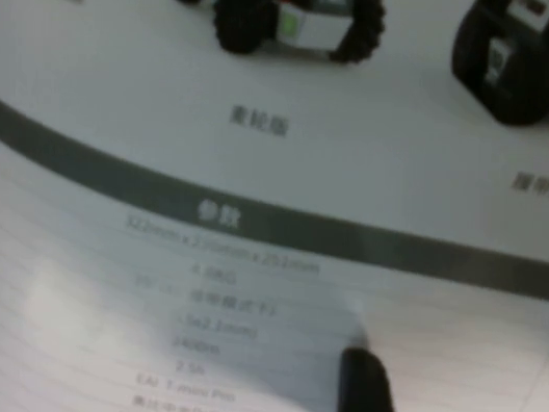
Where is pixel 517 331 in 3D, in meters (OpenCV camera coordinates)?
(0.047, 0.024, 0.124)

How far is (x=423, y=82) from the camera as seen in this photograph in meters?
0.114

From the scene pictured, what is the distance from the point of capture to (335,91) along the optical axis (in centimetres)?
11.6

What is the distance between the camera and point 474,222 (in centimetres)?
11.9

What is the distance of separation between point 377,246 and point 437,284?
1.4 cm

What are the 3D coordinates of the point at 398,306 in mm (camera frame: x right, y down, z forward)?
(25, 20, 126)

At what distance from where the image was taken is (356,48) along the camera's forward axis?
11.3 cm

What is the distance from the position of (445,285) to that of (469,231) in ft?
0.039

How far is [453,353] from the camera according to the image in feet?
0.418

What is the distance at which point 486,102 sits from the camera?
114 millimetres

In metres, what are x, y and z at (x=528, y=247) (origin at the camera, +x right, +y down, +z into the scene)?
(0.047, 0.008, 0.119)

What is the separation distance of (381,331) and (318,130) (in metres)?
0.043

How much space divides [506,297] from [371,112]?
44 millimetres

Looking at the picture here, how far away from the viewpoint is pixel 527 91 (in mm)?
110

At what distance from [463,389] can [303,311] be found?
36 millimetres

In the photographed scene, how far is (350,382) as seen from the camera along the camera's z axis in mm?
99

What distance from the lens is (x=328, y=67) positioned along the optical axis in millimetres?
115
